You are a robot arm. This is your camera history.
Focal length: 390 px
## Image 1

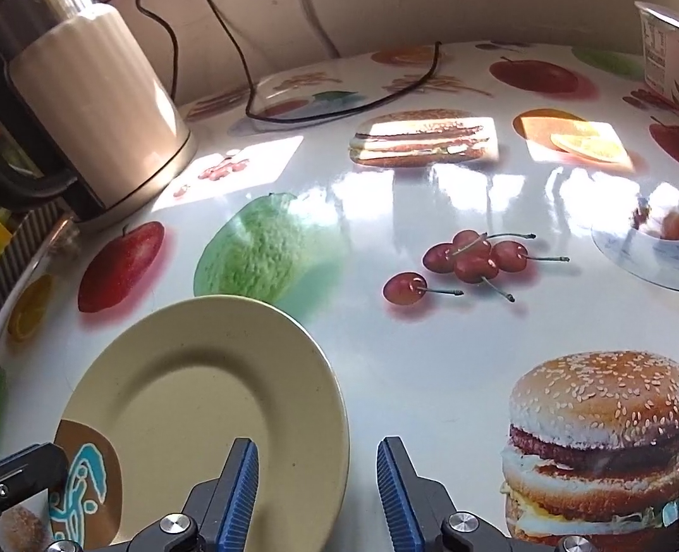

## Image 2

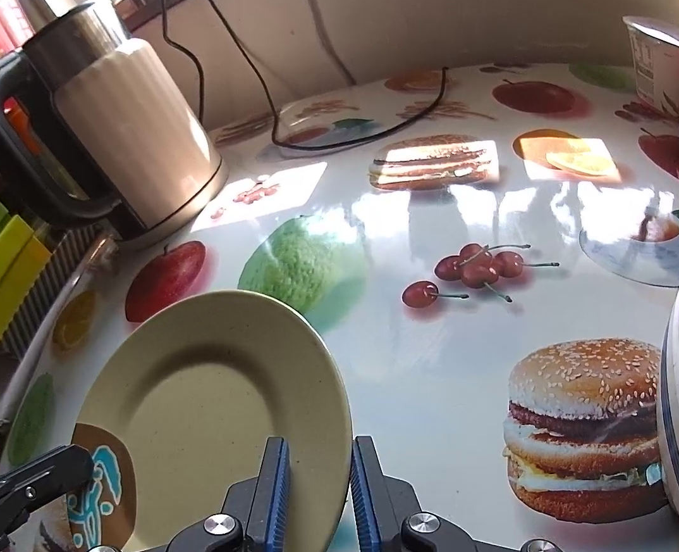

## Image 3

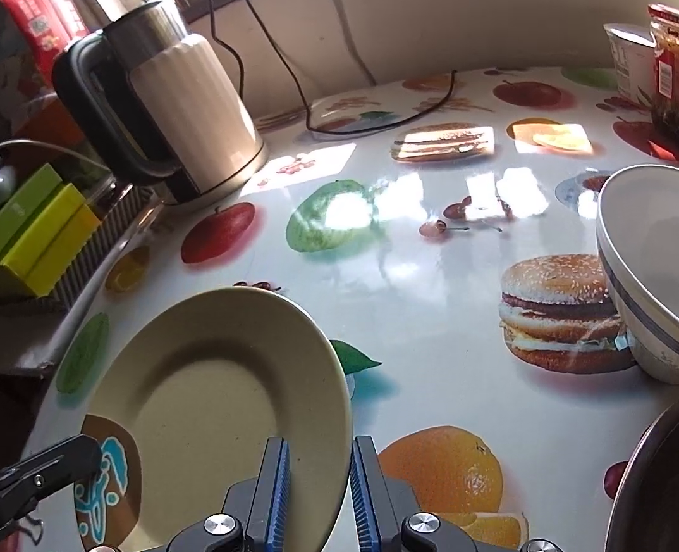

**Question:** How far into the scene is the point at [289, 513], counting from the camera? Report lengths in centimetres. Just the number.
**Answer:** 10.2

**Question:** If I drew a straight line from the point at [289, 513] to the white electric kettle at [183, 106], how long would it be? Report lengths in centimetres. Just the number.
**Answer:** 36.9

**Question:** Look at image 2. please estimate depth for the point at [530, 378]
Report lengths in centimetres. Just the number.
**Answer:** 15.2

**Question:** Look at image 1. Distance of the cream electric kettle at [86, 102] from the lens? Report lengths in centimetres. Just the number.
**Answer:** 22.6

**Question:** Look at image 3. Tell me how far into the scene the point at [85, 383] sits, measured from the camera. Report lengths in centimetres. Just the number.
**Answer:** 28.2

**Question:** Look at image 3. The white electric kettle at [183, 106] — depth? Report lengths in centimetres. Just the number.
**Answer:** 34.1

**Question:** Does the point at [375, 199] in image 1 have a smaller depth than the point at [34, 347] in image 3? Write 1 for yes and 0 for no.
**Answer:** 1

